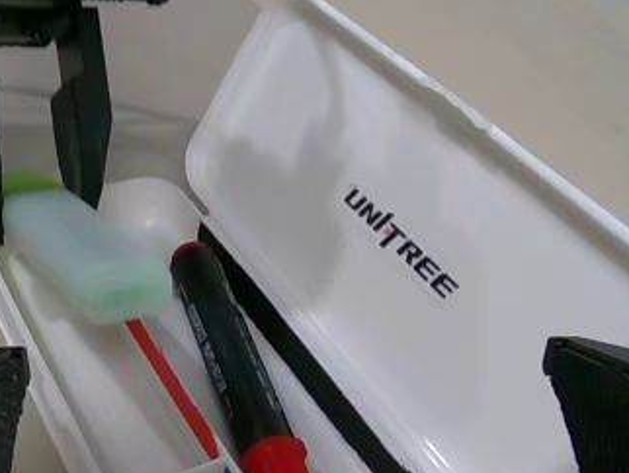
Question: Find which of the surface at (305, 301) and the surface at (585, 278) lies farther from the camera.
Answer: The surface at (305, 301).

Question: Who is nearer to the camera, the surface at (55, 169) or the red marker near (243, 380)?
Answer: The red marker near (243, 380).

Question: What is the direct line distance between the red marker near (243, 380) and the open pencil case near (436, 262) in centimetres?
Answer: 7.5 cm.

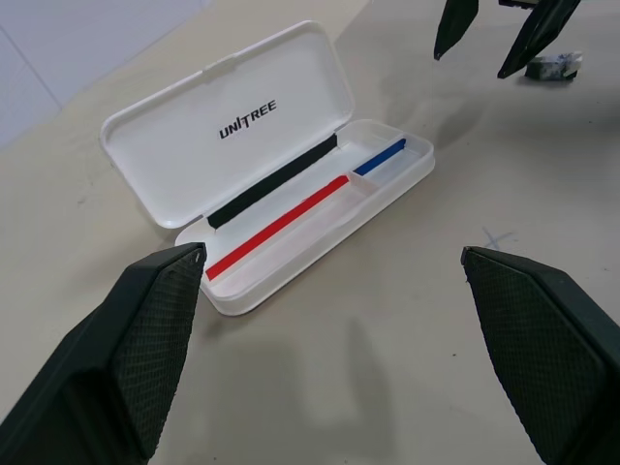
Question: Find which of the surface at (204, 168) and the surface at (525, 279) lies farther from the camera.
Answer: The surface at (204, 168).

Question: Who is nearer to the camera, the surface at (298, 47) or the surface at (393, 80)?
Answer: The surface at (298, 47).

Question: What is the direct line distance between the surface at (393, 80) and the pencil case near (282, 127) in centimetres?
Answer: 15.4 cm.

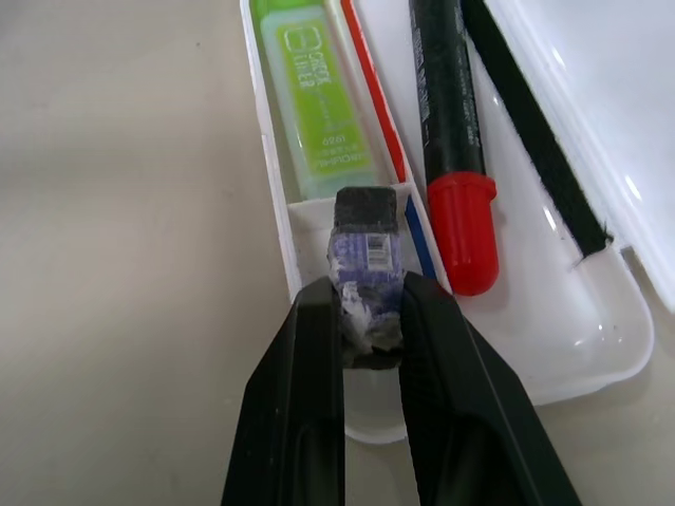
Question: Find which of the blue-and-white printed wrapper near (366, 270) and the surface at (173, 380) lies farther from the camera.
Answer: The surface at (173, 380).

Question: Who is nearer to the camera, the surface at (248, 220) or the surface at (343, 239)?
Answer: The surface at (343, 239).

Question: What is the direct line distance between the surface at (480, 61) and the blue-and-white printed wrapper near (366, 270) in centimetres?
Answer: 10.8 cm.

